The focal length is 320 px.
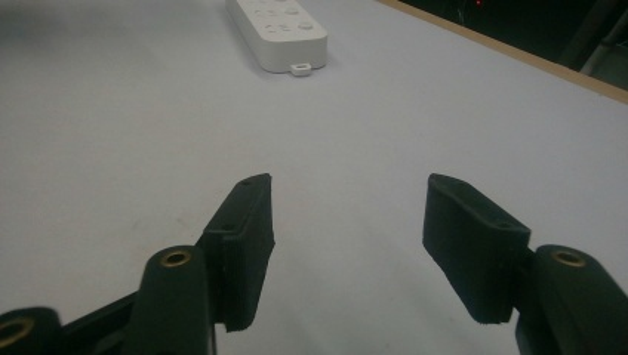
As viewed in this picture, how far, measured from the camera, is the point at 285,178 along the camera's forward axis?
0.696 ft

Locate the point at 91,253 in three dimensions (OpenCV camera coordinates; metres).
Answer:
(-0.113, 0.038, 0.162)

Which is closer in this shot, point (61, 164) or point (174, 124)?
point (61, 164)

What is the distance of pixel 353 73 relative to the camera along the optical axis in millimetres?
321

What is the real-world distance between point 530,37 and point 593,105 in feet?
4.15

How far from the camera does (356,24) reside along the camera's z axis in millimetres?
413

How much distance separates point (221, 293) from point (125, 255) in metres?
0.12

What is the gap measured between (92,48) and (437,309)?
37.0 cm

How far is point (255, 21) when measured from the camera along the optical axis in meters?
0.32

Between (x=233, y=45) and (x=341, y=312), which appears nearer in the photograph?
(x=341, y=312)

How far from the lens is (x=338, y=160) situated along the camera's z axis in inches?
8.99

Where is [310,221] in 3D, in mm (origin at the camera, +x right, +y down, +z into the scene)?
(-1, 25, 189)

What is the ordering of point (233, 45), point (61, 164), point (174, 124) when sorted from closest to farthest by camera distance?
point (61, 164) < point (174, 124) < point (233, 45)

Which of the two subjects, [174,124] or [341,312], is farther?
[174,124]

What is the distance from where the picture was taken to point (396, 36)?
1.300 ft

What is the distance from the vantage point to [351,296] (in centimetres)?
15.9

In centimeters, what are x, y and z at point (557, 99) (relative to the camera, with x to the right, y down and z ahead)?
(24.5, -7.9, 31.9)

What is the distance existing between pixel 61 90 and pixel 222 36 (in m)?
0.17

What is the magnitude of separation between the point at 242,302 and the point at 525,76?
400 mm

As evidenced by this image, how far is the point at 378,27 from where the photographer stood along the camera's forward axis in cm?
41.2

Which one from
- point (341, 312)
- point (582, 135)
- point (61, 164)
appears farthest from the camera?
point (582, 135)

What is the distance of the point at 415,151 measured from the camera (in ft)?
0.80

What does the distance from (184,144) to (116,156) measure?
43mm
